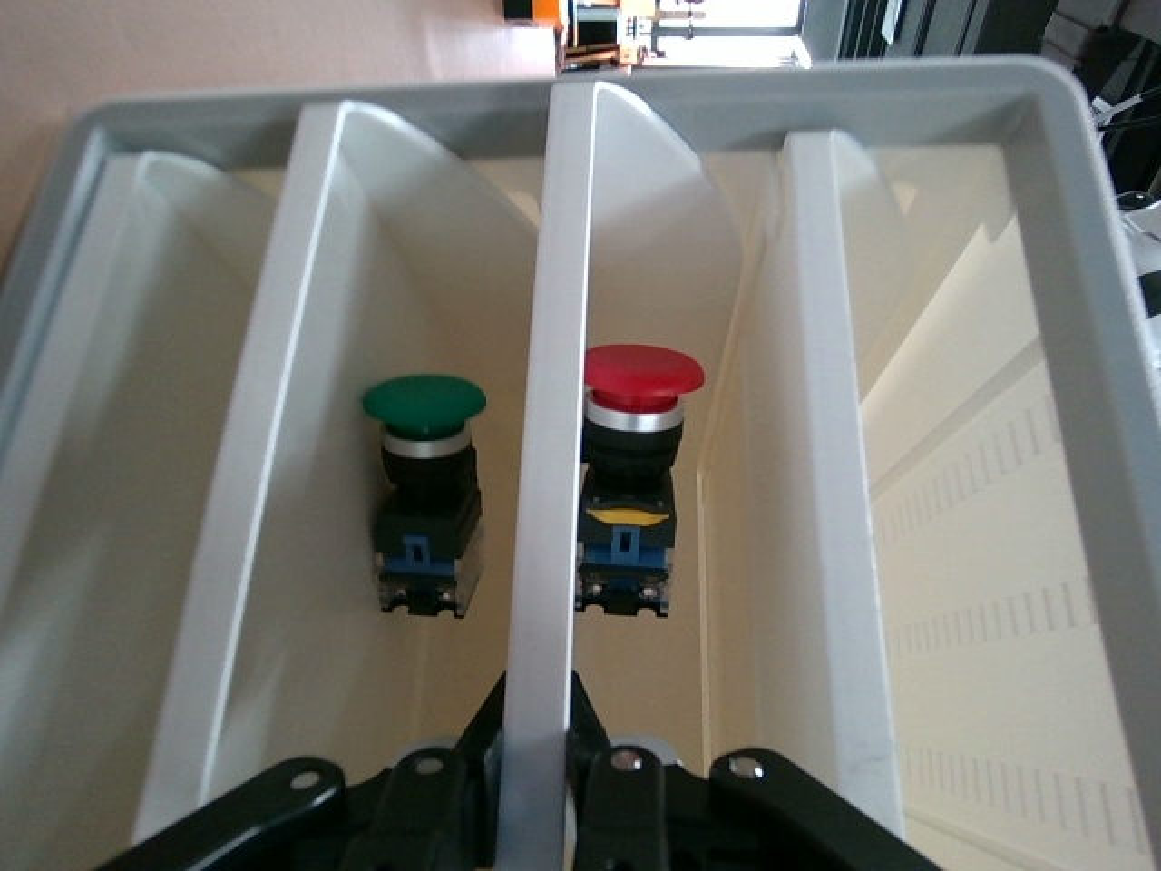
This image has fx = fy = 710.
[INFO] spatial distance the green-capped button at pixel [421, 407] to the red-capped button at pixel [639, 380]: 6.8 centimetres
[INFO] longest extent of the green-capped button at pixel [421, 407]: 3.6 centimetres
